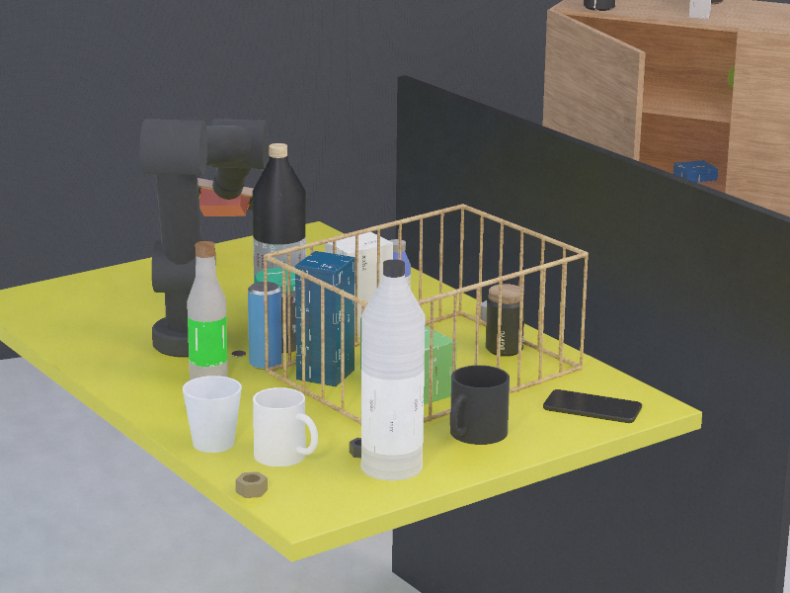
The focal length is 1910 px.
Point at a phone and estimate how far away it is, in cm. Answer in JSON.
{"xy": [592, 406], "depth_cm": 291.7}
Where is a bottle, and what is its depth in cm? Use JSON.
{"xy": [206, 317], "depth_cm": 293.6}
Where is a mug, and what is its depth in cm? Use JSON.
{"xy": [281, 427], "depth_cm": 271.2}
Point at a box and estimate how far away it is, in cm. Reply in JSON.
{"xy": [344, 281], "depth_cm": 296.2}
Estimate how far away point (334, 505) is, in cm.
262.4
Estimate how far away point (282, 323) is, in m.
3.094
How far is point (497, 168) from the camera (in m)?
3.548
